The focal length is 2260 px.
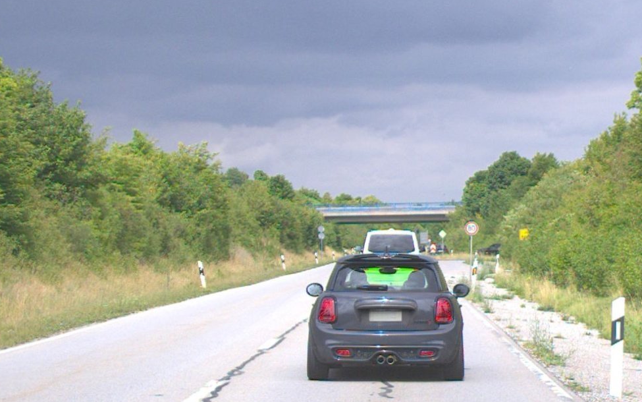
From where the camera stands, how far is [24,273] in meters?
57.0

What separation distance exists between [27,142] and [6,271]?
26.8 feet

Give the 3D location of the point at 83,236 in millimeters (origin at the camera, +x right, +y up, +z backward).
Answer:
(-7426, -1129, -70927)

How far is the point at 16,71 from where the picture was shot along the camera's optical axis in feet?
244

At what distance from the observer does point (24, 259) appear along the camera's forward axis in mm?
61919

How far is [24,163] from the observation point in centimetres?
6325

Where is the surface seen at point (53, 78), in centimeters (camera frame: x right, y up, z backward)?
(-887, 403, -7570)

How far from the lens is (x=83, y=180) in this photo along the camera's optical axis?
7955 cm

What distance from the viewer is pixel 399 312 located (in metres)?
23.8

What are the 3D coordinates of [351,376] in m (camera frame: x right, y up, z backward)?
(0.35, -1.98, -25.54)

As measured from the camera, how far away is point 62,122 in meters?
74.0

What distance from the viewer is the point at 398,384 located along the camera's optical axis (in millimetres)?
24175

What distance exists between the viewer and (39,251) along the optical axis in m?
62.3
